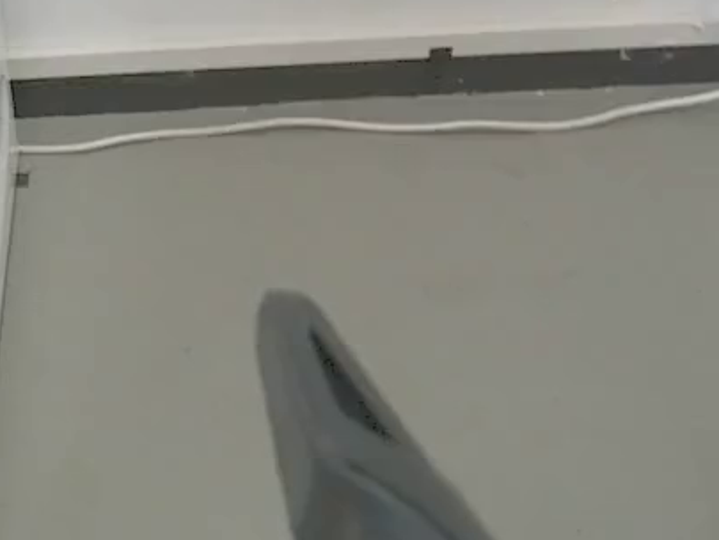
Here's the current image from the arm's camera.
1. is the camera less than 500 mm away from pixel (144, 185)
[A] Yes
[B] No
B
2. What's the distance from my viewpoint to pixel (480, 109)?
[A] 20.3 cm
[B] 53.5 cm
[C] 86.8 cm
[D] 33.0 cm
C
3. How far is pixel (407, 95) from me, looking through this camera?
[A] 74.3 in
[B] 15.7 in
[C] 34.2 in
C
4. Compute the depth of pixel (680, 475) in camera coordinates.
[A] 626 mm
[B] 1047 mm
A
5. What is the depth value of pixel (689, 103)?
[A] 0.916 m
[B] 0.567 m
A
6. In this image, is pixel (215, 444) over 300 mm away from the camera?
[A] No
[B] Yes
B
